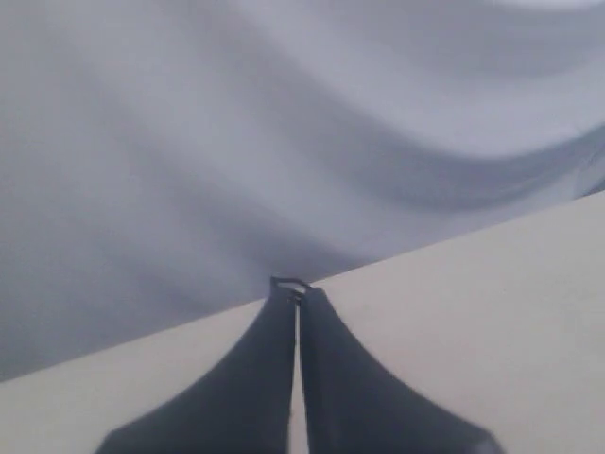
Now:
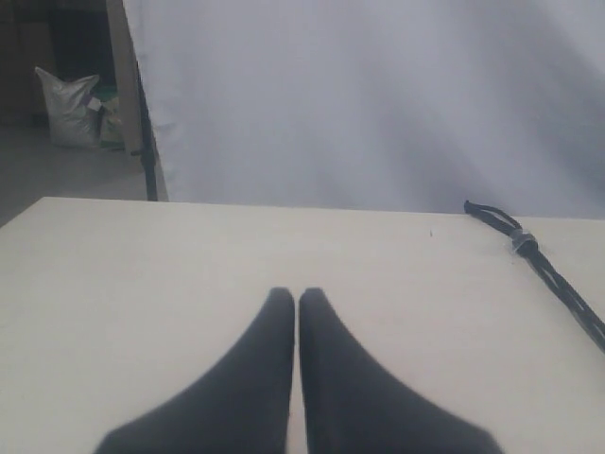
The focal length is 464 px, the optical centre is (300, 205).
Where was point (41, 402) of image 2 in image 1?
out of view
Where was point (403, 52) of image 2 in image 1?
[178, 139]
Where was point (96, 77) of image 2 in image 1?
out of view
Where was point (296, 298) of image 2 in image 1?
moved
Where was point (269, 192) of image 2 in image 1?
[83, 313]
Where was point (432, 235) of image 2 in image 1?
hidden
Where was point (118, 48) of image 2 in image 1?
out of view
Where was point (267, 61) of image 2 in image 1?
[27, 185]
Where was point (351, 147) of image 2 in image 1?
[157, 241]
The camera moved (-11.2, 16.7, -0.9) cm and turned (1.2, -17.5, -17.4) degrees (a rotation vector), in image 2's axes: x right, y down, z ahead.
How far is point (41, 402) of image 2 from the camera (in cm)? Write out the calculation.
In image 1: out of view, so can't triangulate
Depth ~ 36.7 cm
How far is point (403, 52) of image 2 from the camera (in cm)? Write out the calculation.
In image 1: (178, 139)
Lens distortion: small
With the camera's turn undone = (178, 139) rotated by (-1.2, 17.5, 17.4) degrees = (343, 139)
Parallax in y = 139 - 52 = 87 px
Pixels from centre = 139 - 205 = -66 px
Depth = (focal length * move down - pixels from centre * move ahead) / parallax = (464 * 16.7 - (-66) * (-0.9)) / 87 = (7748.8 - 59.4) / 87 = 7689.4 / 87 = 88.4 cm
